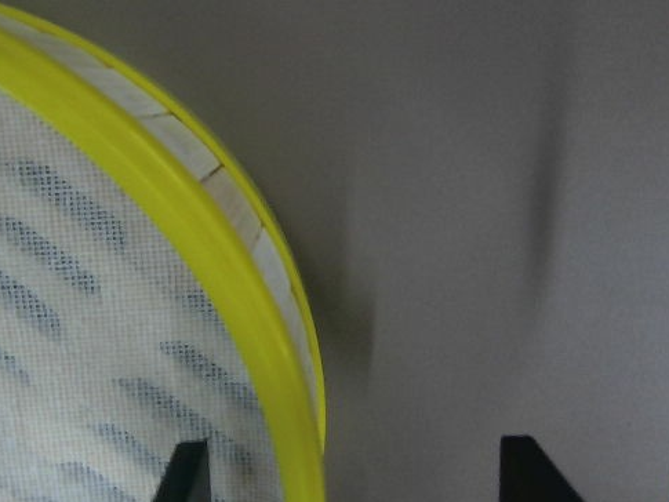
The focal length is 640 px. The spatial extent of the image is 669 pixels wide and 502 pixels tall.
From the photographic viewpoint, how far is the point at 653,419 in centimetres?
19.3

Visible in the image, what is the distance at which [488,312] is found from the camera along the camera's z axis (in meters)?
0.182

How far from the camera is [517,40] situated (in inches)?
6.47

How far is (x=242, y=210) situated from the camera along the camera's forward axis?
5.56 inches

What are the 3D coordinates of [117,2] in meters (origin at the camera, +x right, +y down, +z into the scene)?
(-0.055, -0.063, 0.157)

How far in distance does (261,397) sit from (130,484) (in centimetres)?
6.6

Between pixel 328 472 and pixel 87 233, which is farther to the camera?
pixel 328 472

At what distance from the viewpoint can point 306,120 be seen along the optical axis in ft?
0.546

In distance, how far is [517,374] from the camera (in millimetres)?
187

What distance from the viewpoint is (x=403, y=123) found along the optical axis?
6.61 inches

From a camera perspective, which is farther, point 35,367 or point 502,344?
point 502,344

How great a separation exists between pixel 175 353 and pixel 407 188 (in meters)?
0.074

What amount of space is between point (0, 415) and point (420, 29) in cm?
14.4

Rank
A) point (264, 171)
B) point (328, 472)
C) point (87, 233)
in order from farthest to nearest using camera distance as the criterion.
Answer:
point (328, 472) > point (264, 171) > point (87, 233)

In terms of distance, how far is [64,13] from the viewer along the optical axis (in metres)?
0.157

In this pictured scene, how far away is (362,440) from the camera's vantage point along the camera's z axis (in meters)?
0.190

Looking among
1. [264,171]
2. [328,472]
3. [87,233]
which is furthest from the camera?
[328,472]

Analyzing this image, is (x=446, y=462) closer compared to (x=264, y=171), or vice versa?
(x=264, y=171)

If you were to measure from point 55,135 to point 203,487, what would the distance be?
8.5 cm

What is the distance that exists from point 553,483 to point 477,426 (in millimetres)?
61

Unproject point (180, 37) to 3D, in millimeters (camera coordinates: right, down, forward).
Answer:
(-39, -54, 160)

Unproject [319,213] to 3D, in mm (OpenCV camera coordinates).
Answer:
(-4, -10, 173)

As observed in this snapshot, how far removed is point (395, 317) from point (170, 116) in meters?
0.082
